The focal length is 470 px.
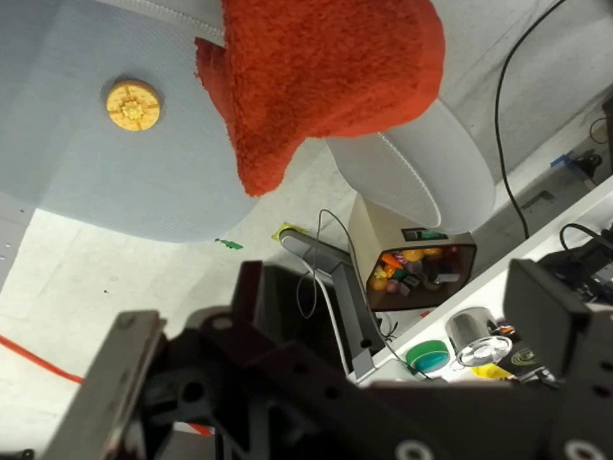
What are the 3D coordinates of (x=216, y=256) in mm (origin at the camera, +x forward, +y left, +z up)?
(1535, 296, -87)

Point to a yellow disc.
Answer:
(133, 105)

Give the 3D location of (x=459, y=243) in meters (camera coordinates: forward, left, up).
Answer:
(1.312, -0.428, -0.037)

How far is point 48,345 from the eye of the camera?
5.660 feet

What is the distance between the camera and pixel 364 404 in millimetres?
86

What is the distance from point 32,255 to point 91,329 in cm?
40.6

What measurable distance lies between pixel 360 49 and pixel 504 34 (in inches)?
42.22

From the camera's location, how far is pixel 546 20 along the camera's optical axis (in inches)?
42.90

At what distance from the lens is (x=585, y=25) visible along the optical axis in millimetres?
1105

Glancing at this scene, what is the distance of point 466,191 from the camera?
30.0cm

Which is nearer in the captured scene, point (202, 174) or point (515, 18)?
point (202, 174)

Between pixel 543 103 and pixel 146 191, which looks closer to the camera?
pixel 146 191

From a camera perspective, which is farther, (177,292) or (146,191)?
(177,292)

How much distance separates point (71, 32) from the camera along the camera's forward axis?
1.965 ft

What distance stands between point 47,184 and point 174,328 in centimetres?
112.1

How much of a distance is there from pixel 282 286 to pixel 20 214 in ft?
2.701

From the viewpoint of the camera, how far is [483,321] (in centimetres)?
82.7

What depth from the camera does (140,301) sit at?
5.389ft
